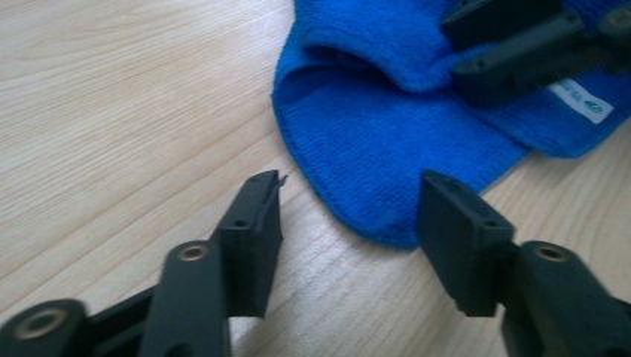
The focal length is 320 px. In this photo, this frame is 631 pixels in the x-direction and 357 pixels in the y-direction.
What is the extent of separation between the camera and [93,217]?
4.39 inches

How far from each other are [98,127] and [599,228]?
19.2 centimetres

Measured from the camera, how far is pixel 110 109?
0.14 m

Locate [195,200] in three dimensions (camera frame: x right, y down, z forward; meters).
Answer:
(-0.043, 0.008, 0.115)

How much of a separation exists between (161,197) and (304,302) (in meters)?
0.06

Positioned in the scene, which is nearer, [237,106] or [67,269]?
[67,269]

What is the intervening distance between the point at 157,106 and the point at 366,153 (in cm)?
9.1

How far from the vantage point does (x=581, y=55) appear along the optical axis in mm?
103

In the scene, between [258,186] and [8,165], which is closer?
[258,186]

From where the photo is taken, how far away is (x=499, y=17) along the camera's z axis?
13.0 centimetres

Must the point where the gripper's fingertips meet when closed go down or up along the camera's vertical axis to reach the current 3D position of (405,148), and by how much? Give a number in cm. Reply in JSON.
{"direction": "up", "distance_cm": 1.8}

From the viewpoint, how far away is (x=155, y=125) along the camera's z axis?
0.13m

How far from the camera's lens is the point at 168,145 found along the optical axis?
12.7 centimetres

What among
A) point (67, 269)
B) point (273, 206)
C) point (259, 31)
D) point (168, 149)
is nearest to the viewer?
point (273, 206)

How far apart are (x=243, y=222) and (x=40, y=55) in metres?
0.16

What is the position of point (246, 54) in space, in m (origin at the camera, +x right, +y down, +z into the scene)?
(-0.033, -0.059, 0.153)

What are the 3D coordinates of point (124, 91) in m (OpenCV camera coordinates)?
(-0.084, -0.038, 0.141)

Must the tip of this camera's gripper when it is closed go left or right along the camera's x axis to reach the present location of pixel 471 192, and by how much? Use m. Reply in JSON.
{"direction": "right", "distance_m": 0.028}

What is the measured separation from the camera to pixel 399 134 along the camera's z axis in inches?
4.45

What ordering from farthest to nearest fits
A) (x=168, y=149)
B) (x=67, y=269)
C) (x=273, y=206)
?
1. (x=168, y=149)
2. (x=67, y=269)
3. (x=273, y=206)

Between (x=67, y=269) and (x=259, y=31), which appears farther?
(x=259, y=31)

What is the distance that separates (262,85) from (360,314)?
0.10 m

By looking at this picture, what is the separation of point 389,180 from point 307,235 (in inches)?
1.29

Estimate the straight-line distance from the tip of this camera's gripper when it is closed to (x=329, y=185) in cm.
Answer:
0.7

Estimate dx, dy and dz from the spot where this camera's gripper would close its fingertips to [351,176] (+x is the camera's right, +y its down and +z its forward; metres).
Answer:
(0.003, -0.008, 0.003)

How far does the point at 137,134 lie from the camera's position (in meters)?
0.13

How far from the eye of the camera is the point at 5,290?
9.9 cm
